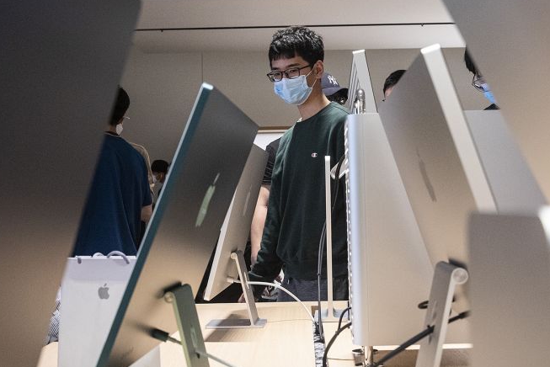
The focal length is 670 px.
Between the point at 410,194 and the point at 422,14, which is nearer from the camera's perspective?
the point at 410,194

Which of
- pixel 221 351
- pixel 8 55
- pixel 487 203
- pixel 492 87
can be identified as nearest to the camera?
pixel 8 55

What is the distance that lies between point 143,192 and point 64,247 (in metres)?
1.86

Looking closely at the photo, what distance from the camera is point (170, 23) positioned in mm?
5535

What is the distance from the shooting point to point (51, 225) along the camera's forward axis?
576 mm

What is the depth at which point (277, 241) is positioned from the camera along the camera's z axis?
217 centimetres

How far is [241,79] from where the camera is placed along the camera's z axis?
6371 mm

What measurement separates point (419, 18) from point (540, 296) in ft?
17.7

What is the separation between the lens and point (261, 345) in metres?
1.59

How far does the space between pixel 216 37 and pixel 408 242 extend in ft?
16.1

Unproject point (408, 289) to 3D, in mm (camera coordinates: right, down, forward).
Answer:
(254, 201, 1278)

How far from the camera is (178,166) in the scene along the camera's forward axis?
88 centimetres

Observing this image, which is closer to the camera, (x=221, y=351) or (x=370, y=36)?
(x=221, y=351)

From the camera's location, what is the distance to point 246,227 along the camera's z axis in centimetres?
205

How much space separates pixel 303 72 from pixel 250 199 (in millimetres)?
572

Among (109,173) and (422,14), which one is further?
(422,14)

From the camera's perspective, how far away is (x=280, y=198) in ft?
7.00

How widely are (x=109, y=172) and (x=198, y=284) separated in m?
1.10

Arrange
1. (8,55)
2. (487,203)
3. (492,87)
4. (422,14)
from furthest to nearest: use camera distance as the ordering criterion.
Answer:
1. (422,14)
2. (487,203)
3. (492,87)
4. (8,55)

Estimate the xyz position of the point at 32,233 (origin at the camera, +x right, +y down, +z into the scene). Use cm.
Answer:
(-19, 4, 53)

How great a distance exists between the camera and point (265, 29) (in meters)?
5.61

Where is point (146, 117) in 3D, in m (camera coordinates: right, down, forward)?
(-1.22, -0.64, 6.46)

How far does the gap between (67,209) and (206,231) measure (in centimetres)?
63
